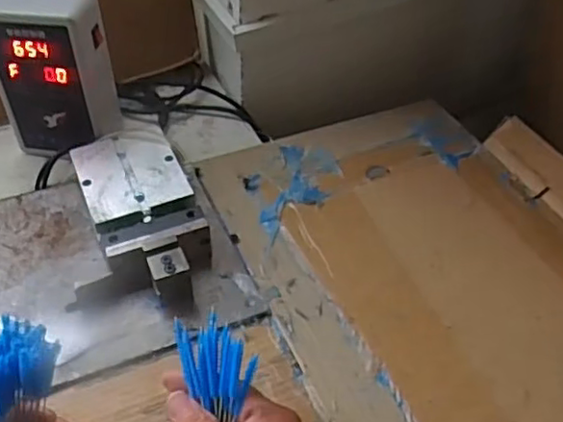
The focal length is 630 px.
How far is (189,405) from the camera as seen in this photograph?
41.5 centimetres

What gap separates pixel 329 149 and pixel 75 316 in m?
0.326

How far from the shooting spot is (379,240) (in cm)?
60.7

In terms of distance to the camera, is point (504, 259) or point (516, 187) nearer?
point (504, 259)

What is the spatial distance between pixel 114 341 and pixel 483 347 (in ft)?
0.984

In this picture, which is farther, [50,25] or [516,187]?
[516,187]

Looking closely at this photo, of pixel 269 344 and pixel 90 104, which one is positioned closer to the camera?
pixel 269 344

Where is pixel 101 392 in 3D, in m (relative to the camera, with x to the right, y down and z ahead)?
(-0.142, 0.144, 0.483)

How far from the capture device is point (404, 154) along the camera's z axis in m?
0.696

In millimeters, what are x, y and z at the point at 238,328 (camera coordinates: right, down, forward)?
(-37, 98, 526)

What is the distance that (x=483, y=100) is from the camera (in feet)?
2.778

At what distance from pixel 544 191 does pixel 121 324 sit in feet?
1.395

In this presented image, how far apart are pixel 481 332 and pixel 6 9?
20.07 inches

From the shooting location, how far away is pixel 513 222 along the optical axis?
631mm

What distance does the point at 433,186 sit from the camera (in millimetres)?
664

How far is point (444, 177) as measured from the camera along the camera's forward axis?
67.3 cm

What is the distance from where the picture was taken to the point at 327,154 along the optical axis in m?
0.688

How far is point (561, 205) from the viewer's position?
63.7 centimetres

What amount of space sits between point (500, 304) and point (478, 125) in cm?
36.0

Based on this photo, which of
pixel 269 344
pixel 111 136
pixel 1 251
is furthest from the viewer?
pixel 111 136

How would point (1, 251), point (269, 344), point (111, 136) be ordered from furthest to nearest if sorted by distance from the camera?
1. point (111, 136)
2. point (1, 251)
3. point (269, 344)

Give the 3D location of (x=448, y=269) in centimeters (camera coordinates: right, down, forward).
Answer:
(14.7, 5.2, 58.3)

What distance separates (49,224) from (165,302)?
167 millimetres
